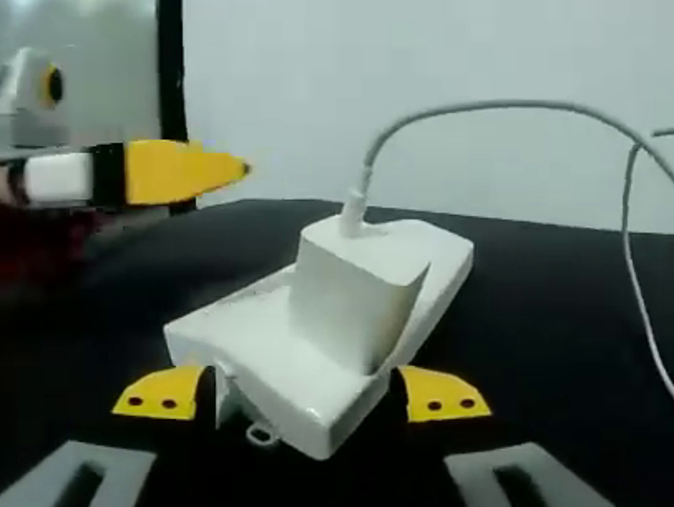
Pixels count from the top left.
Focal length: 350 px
Query: How far away does the surface at (x=419, y=135) sit from the point where this was shot?
Result: Estimated at 45.1cm.
Query: Camera distance of the surface at (x=122, y=130)?
Result: Estimated at 61.5cm.
Query: Need to know the nearer one: the surface at (x=186, y=138) or the surface at (x=384, y=173).
Result: The surface at (x=384, y=173) sits closer.
Query: How do the surface at (x=336, y=107) and the surface at (x=261, y=393) compare, which is closer to the camera?
Result: It looks like the surface at (x=261, y=393) is nearer.
Query: Measure the straight-line distance from the surface at (x=349, y=49) to the surface at (x=186, y=138).
Result: Approximately 45.1cm.
